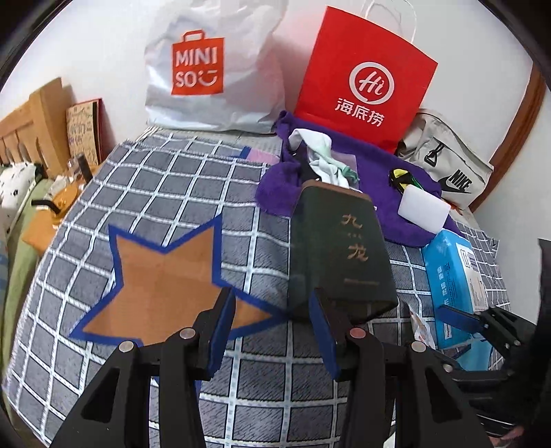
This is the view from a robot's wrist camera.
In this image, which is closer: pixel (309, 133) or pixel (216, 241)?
pixel (216, 241)
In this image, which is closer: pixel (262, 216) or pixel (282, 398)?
pixel (282, 398)
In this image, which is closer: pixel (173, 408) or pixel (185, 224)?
pixel (173, 408)
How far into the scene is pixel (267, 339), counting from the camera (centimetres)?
16.1
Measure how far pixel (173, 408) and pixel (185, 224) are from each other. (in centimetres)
19.0
